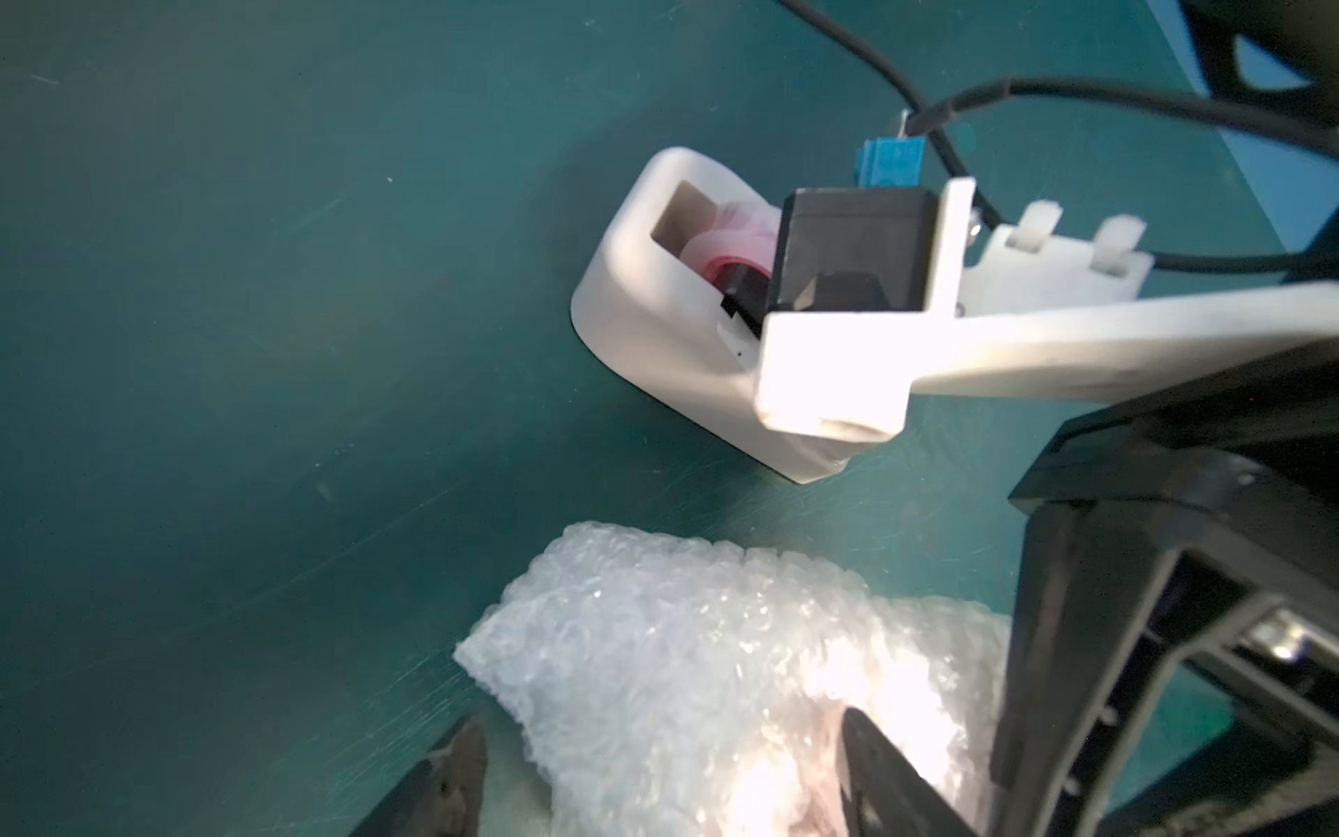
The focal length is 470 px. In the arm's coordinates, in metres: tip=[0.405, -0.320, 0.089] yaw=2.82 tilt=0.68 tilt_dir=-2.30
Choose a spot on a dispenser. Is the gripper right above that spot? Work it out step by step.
Dispenser: pixel (653, 312)
Spot straight below the gripper: (603, 615)
Error right in the picture ≈ 0.006 m
Error up in the picture ≈ 0.087 m
Picture right, in the arm's axes = (cos(yaw), sin(yaw)) = (cos(2.82), sin(2.82)) = (-0.949, 0.316)
Picture up, in the arm's axes = (-sin(yaw), cos(yaw)) = (-0.316, -0.949)
Move = error right × picture right + error up × picture up = 0.006 × (-0.949, 0.316) + 0.087 × (-0.316, -0.949) = (-0.033, -0.081) m
New position = tip + move = (0.405, -0.320) + (-0.033, -0.081) = (0.372, -0.401) m
Length of the move = √((-0.033)² + (-0.081)²) = 0.087 m
Lined up (within 0.02 m)? 0.087 ≥ 0.02, so no
